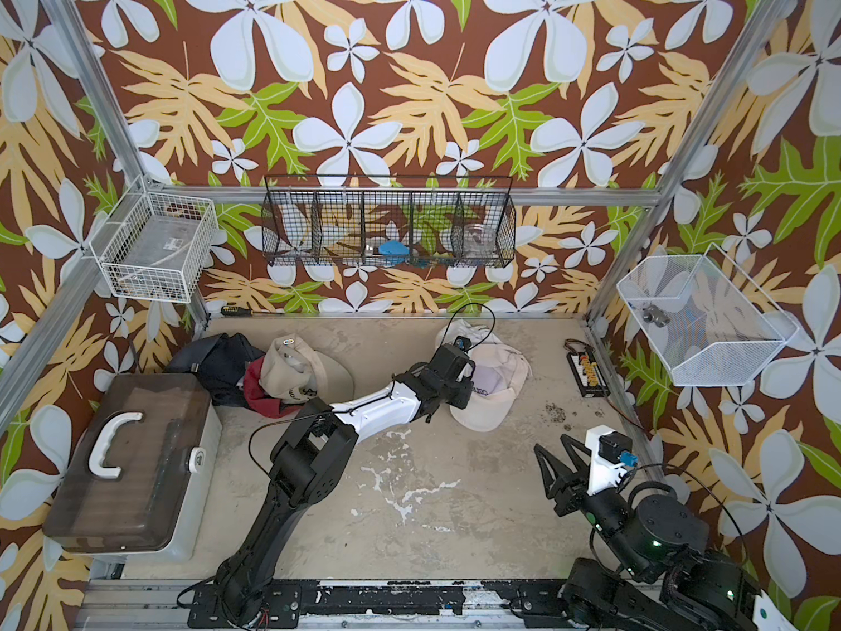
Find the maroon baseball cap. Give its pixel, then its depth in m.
(265, 405), 0.902 m
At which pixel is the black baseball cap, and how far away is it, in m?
(222, 359), 1.025 m
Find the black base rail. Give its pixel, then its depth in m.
(540, 603), 0.754 m
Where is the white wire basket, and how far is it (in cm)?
(150, 247), 86.8 cm
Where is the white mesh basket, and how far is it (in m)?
(711, 325), 0.819 m
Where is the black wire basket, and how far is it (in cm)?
(327, 221), 99.8 cm
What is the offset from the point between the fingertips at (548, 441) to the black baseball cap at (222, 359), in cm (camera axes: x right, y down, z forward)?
-66.1, -12.7, 37.4
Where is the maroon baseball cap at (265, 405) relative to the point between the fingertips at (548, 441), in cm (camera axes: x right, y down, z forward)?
-51.9, -2.7, 25.1
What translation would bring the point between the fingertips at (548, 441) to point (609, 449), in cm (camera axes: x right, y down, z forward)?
2.3, -1.7, -13.2
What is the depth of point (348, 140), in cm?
86.5
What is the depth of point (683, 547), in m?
0.45
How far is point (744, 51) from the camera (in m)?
0.73
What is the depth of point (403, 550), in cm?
82.4
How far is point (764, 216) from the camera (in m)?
0.71
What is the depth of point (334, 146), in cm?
87.8
